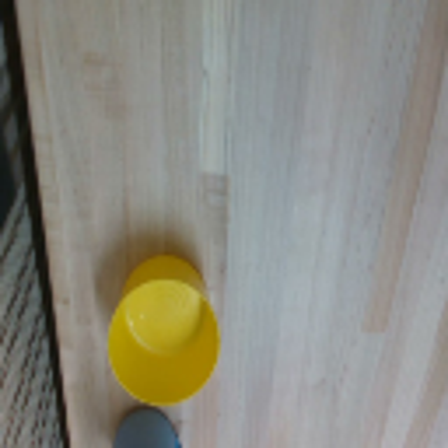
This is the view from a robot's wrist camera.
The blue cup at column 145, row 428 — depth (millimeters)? Around 516 mm
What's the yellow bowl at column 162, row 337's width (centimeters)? Around 11.2 cm
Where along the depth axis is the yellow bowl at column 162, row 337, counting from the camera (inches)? Around 19.0 in
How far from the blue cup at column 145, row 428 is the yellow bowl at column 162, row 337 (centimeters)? Around 9.7 cm
